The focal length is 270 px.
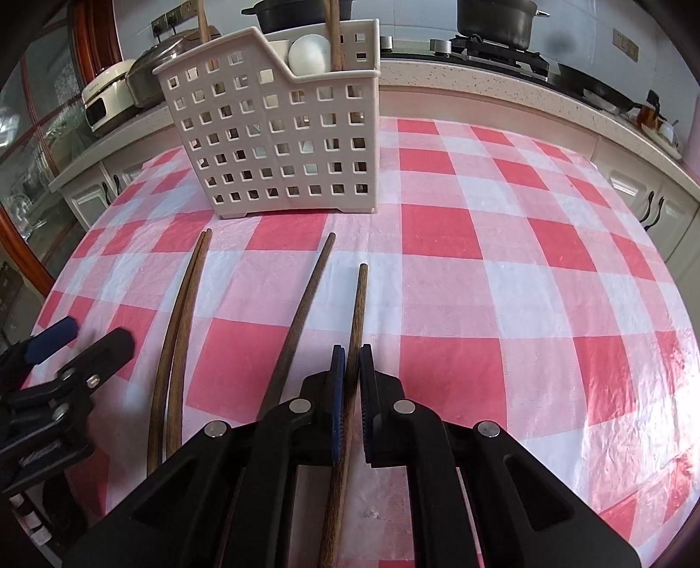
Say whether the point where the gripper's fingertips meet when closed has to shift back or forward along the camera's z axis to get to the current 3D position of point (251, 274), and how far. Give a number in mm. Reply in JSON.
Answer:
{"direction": "forward", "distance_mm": 43}

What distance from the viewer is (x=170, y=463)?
4.8 centimetres

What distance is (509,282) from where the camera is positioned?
0.503 feet

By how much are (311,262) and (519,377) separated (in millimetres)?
142

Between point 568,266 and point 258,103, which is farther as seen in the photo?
point 568,266

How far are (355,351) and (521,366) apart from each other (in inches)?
3.57

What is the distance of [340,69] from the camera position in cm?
14.2

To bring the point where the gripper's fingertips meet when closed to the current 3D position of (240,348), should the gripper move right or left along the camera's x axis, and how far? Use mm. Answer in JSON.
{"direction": "left", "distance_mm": 63}

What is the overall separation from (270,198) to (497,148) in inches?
11.46

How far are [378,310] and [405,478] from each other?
0.089 meters

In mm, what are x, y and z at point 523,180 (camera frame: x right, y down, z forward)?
(184, -116, 230)

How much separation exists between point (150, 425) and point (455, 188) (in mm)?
292

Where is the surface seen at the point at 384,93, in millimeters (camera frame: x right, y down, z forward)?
(49, -286, 317)

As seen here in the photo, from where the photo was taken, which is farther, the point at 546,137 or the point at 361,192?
the point at 546,137

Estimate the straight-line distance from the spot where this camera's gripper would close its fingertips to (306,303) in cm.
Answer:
4.6

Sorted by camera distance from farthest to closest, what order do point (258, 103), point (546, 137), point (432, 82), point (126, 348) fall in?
point (546, 137)
point (432, 82)
point (258, 103)
point (126, 348)

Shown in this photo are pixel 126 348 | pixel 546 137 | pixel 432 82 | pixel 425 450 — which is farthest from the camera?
pixel 546 137

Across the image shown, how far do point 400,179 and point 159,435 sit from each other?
26.8cm

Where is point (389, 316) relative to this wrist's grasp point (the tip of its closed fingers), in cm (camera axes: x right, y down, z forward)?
(1.9, -2.2, 1.7)

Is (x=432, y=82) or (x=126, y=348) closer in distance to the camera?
(x=126, y=348)

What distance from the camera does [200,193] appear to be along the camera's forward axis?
0.254 meters

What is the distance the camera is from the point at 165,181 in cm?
30.2

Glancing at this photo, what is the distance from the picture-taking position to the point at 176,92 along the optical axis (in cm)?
11.6

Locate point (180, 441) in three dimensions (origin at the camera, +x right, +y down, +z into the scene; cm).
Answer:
(-9.2, 8.2, 10.6)

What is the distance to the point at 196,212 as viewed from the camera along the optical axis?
0.231m

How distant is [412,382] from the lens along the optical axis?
0.402 feet

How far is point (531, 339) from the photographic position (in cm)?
12.9
